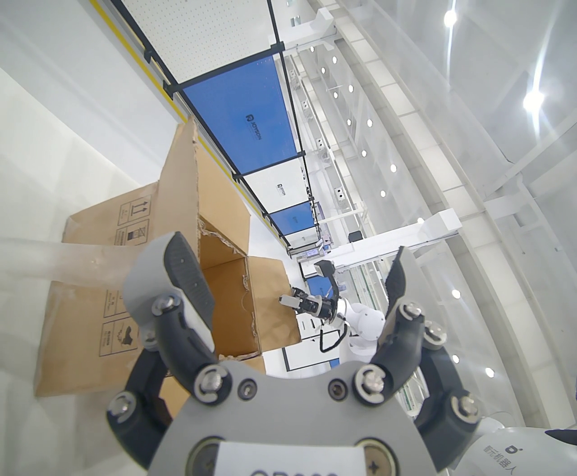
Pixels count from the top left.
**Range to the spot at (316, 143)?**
Around 258.4 in.

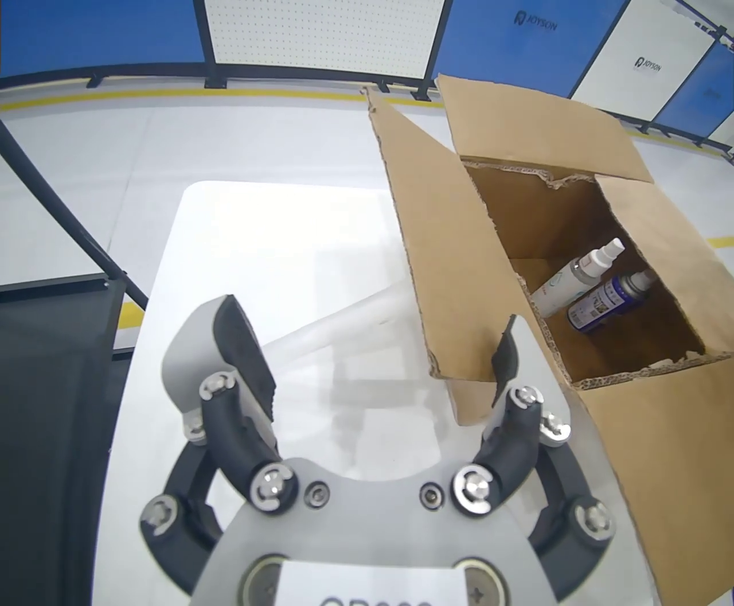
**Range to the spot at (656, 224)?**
Around 11.5 in.

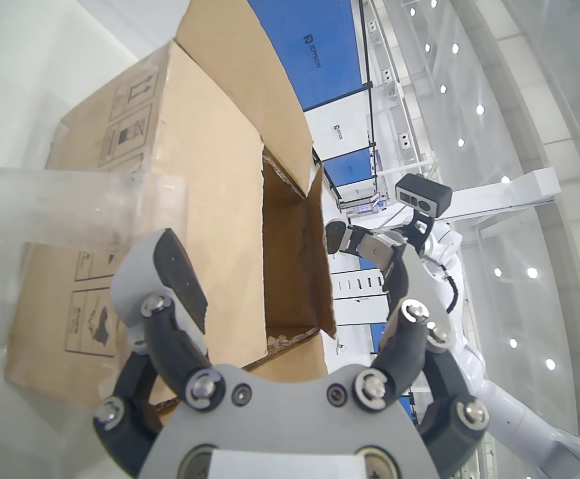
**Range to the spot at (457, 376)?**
Around 2.8 in.

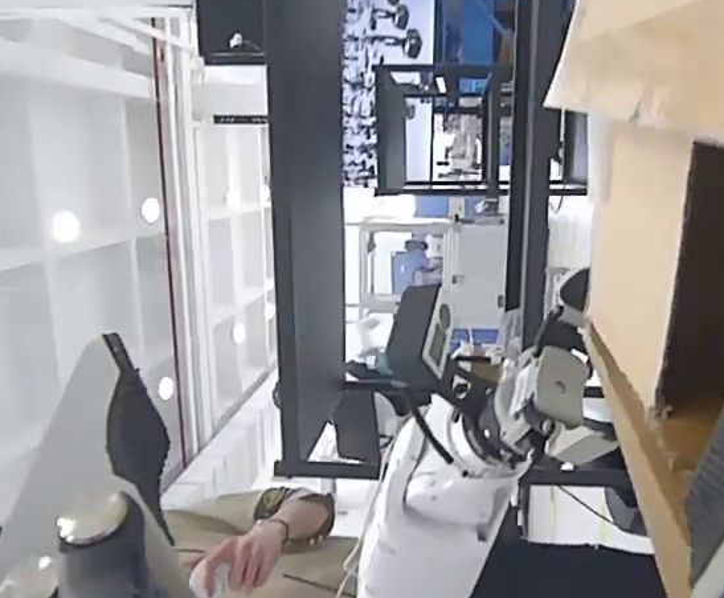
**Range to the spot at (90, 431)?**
Around 4.0 in.

